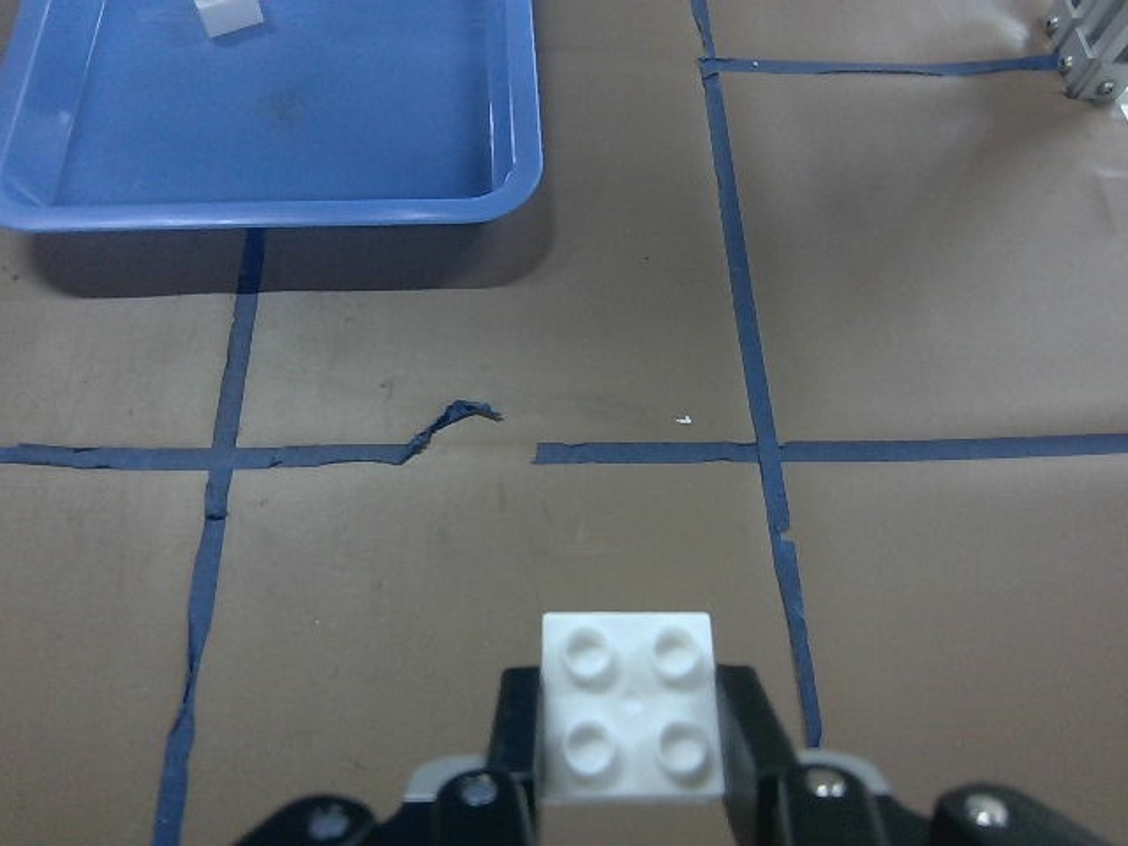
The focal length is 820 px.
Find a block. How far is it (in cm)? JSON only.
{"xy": [628, 695], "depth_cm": 14.8}
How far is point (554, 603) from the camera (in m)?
0.334
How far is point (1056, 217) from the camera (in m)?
0.434
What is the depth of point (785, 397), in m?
0.380
